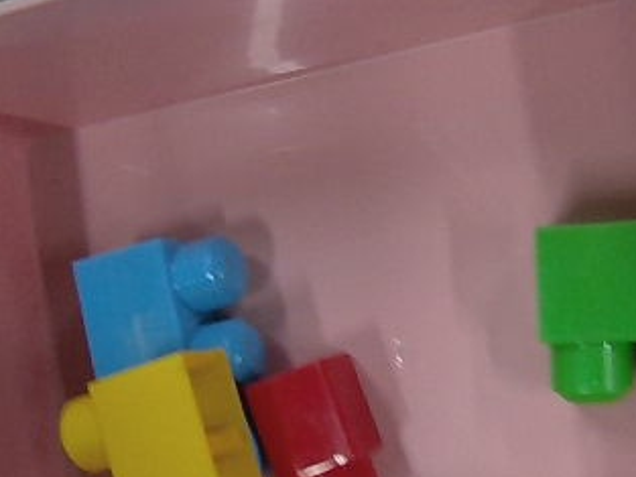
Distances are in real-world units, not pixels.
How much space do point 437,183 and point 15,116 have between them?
16.7 centimetres

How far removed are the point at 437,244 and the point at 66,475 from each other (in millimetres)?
181

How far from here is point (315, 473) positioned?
1.037 ft

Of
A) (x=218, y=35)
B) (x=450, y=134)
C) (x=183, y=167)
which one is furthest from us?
(x=183, y=167)

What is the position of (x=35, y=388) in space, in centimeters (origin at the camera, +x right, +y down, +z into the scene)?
(-11.4, 6.1, 38.6)

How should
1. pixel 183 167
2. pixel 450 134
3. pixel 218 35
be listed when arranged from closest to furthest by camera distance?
pixel 218 35, pixel 450 134, pixel 183 167

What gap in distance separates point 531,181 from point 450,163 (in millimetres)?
30

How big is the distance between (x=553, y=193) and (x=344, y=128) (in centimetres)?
8.2

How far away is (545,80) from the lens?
1.094 ft

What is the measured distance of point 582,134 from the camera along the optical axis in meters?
0.328

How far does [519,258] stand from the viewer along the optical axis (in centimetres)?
33.3

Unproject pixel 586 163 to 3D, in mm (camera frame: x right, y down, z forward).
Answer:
(93, -26, 327)

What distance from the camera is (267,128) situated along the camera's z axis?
14.48 inches

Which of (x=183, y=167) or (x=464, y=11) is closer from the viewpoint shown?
(x=464, y=11)

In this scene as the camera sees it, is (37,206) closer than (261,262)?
No

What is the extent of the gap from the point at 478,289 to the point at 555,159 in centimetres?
5.3

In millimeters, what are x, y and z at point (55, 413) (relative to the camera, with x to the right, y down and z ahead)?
(-108, 72, 390)

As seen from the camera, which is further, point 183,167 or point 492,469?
point 183,167

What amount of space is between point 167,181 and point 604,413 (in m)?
0.189

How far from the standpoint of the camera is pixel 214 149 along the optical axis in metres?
0.375

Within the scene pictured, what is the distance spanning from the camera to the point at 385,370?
0.347 m

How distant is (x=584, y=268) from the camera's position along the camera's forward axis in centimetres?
29.2

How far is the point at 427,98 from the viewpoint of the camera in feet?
1.140
